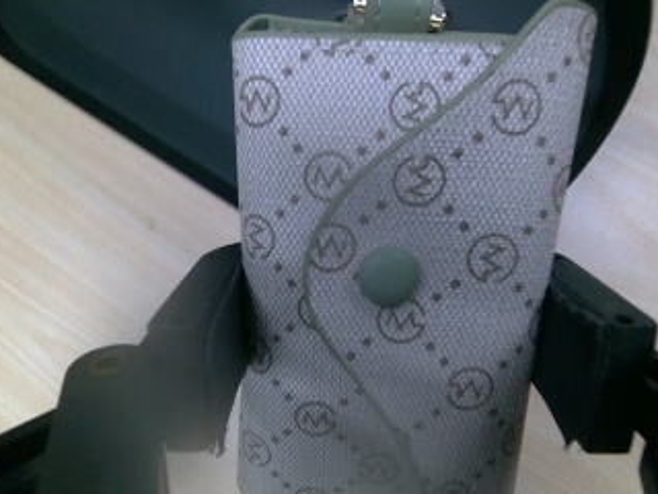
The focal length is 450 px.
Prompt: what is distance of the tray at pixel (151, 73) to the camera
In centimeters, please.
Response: 19.4 cm

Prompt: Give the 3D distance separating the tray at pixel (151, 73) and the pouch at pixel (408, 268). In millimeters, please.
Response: 169 mm

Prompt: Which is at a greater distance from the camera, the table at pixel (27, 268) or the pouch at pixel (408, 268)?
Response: the table

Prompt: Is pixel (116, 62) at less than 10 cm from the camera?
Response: no

